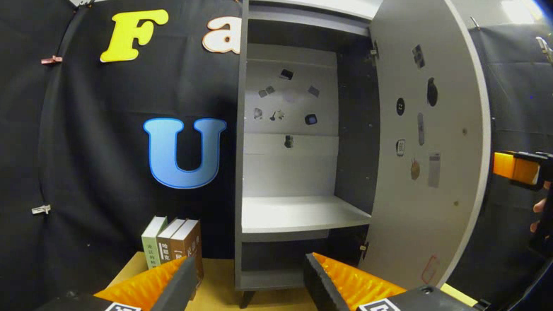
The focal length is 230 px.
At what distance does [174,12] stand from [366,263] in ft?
4.417

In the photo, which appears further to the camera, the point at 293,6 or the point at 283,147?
the point at 283,147

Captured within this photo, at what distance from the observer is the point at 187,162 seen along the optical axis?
0.857 meters

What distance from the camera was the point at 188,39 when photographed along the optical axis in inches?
32.61

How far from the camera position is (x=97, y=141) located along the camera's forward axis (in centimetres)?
67.1

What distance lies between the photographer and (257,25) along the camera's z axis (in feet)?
1.776

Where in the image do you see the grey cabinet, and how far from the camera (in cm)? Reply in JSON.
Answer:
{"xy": [290, 129], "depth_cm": 84.3}

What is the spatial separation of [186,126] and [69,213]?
2.207ft

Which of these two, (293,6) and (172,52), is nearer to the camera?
(293,6)

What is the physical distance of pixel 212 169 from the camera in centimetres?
89.7

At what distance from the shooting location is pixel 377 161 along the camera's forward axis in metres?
0.590

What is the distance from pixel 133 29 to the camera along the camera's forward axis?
706 mm

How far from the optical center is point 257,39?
2.299ft

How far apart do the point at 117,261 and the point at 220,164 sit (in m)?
0.701

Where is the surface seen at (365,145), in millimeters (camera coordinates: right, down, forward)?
(278, -33, 660)

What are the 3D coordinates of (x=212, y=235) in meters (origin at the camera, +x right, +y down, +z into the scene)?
(-0.268, 0.394, 0.894)

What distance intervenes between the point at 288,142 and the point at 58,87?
3.224 feet
